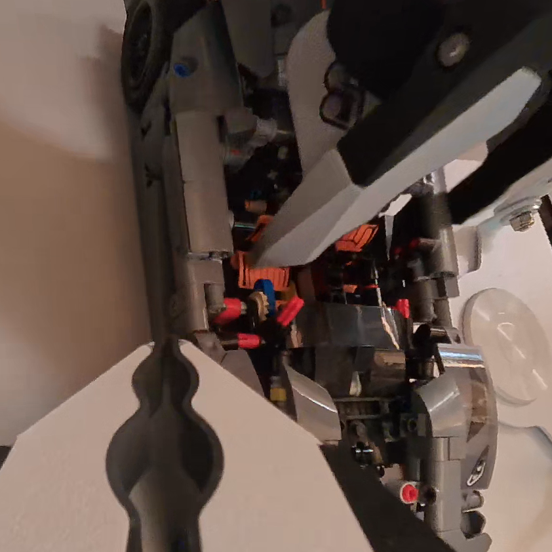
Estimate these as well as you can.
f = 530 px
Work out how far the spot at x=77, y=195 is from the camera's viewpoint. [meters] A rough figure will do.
0.21 meters

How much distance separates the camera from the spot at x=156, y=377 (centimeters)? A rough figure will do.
12 centimeters

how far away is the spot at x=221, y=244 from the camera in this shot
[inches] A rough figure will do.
7 inches

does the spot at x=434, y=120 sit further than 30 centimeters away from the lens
no

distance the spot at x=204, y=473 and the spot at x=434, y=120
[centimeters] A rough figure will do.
9 centimeters

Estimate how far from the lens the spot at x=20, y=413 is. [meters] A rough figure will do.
0.16 meters

